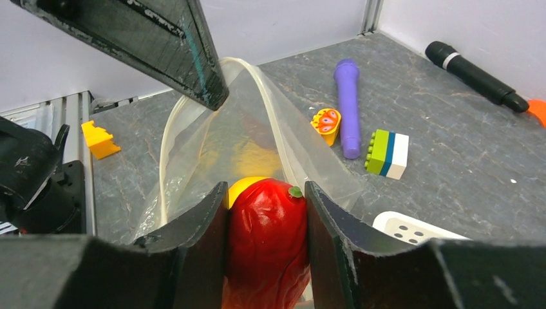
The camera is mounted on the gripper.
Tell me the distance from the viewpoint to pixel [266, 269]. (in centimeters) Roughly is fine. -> 11
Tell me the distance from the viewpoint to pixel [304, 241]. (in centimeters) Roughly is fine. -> 7
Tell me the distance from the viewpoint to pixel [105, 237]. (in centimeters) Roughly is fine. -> 36
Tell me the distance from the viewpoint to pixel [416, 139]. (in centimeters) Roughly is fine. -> 46
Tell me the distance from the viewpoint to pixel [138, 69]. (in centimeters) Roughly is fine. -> 13
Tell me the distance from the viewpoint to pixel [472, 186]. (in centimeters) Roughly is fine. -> 39
